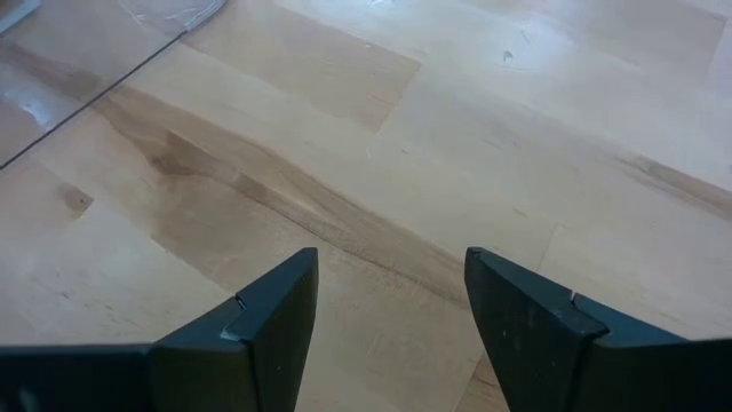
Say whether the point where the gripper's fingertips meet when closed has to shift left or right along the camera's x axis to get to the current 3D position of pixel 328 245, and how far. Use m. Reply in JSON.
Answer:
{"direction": "left", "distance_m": 0.025}

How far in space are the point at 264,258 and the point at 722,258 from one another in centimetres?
17.0

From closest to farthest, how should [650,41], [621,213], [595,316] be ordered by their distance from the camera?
[595,316]
[621,213]
[650,41]

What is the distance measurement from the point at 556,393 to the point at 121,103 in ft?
0.693

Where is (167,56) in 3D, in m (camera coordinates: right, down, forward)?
(-0.102, -0.077, 0.191)

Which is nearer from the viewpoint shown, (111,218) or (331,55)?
(111,218)

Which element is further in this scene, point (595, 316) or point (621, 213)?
point (621, 213)

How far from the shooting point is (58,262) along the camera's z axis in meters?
0.155

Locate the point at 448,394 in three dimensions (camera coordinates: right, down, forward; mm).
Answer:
(29, 64, 126)

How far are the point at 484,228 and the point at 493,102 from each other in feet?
0.193

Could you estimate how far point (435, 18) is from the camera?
185 mm

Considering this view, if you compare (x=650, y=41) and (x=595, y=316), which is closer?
(x=595, y=316)

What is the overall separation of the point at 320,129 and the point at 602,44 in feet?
0.445

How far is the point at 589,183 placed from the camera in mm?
148

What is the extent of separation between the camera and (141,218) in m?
0.160

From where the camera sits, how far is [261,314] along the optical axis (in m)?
0.067

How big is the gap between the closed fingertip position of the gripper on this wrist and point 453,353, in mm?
45

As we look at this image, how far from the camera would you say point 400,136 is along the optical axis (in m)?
0.163

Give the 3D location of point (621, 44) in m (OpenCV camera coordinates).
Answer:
(0.118, -0.074, 0.169)

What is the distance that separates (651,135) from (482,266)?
0.116m

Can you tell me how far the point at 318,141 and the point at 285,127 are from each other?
0.058 ft

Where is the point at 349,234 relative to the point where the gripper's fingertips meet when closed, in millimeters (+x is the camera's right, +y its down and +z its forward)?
(-17, -7, 40)

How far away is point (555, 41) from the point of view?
0.568ft

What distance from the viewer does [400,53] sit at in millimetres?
179

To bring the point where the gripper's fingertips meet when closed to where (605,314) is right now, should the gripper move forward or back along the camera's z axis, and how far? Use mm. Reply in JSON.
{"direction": "back", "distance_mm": 43}

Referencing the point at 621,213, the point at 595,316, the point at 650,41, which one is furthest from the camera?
the point at 650,41

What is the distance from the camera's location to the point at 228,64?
0.609ft
